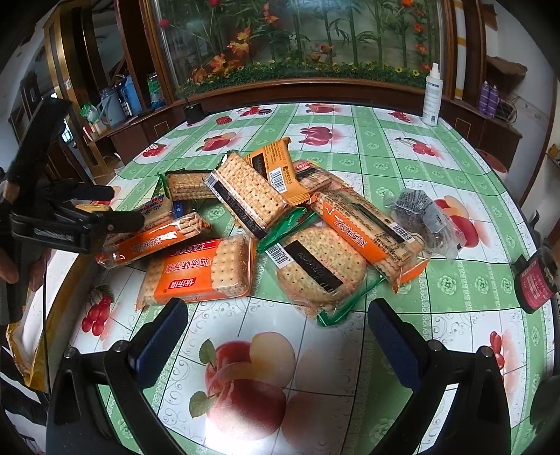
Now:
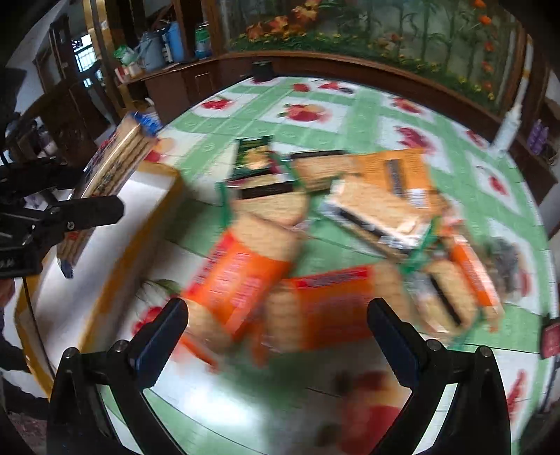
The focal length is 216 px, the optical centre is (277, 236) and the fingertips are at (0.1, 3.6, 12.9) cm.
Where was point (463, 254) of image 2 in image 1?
[331, 214]
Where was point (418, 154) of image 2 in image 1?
[281, 143]
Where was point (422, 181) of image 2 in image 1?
[281, 162]
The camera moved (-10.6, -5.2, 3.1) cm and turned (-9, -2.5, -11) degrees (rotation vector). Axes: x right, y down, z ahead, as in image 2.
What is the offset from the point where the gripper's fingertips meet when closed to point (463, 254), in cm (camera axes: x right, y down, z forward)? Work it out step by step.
In image 1: (331, 214)
Lens distortion: too large to triangulate
Depth: about 14.2 cm
Right of the camera: about 16.9 cm
Down from the camera: about 1.7 cm
Offset = (right, down, depth) - fingertips = (16.9, 1.7, 14.2) - (0.1, 3.6, 12.9) = (16.8, -1.9, 1.3) cm
Is that point where the fingertips would close? no
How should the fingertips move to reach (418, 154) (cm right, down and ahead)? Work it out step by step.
In image 1: (281, 143)
Lens distortion: too large to triangulate
Depth: about 17.1 cm
Right of the camera: about 14.1 cm
Down from the camera: about -8.3 cm
Offset = (right, down, depth) - fingertips = (14.1, -8.3, 17.1) - (0.1, 3.6, 12.9) = (14.0, -11.9, 4.2) cm
Is that point where the fingertips would close? no
